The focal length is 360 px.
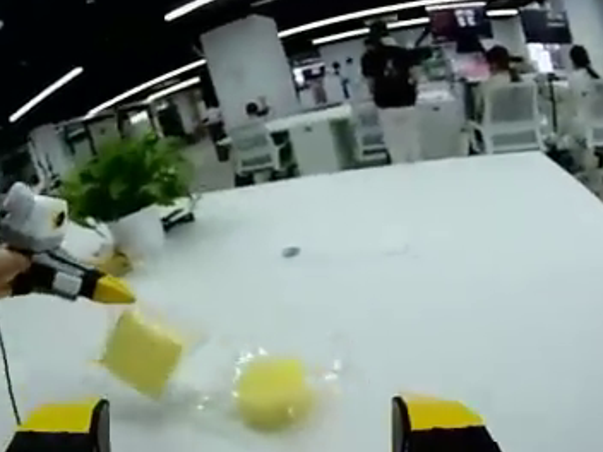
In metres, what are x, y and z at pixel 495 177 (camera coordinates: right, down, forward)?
(0.526, -0.134, 0.868)

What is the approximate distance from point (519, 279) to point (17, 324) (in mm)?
1067

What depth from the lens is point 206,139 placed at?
5118mm

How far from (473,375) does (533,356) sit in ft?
0.26

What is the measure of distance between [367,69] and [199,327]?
2821 mm

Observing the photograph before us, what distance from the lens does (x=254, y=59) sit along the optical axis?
17.208ft

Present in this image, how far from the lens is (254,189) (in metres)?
1.31

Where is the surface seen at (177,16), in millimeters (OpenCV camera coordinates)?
(-1509, -2773, 3948)

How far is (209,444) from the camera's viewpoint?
324 millimetres

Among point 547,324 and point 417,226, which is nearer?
point 547,324

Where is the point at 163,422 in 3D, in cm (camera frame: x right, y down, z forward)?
(-15.7, 23.4, 36.1)

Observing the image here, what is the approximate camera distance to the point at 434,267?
21.78 inches

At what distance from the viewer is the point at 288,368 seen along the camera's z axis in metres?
0.36

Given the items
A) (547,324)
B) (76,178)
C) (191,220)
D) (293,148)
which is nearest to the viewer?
(547,324)

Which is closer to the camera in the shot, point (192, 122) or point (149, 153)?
point (149, 153)

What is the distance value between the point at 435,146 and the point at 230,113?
335.5 centimetres

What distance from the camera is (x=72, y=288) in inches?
13.69

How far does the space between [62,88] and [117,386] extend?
18.308 ft

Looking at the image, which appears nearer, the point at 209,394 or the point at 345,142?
the point at 209,394

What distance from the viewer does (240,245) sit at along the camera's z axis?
2.721 feet

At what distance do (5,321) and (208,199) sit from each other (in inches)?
33.92

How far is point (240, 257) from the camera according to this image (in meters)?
0.77

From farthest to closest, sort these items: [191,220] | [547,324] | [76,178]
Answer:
1. [191,220]
2. [76,178]
3. [547,324]
